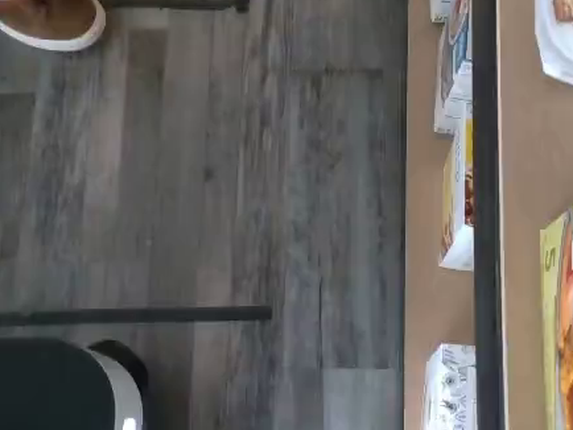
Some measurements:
Checking: how far is point x=65, y=226 from my camera right now?
=> 110.0 cm
Is point x=275, y=115 less than 200 cm from the camera?
=> yes
How far is it from point x=219, y=53 over to point x=275, y=115?
=> 12.6 cm
Estimate how far from the lens point x=240, y=397 is.
=> 101.6 cm
the depth at point x=219, y=53?
=> 114.9 cm
Depth reading at point x=148, y=54?
=> 115.8 cm
